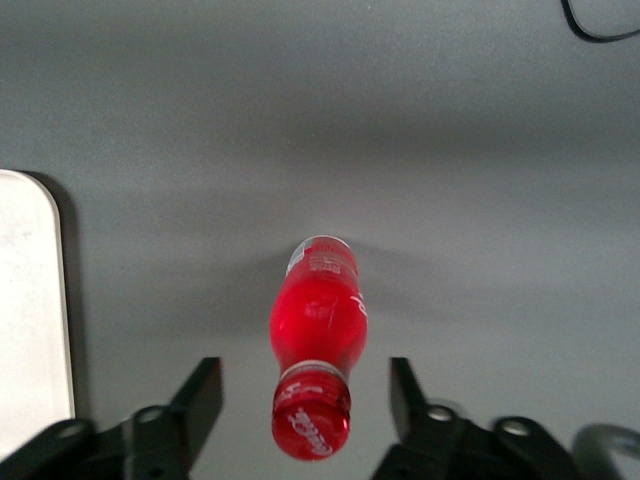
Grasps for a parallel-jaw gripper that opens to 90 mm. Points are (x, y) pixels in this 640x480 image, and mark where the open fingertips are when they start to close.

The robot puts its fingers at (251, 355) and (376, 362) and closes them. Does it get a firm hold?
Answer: Yes

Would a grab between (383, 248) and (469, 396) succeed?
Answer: No

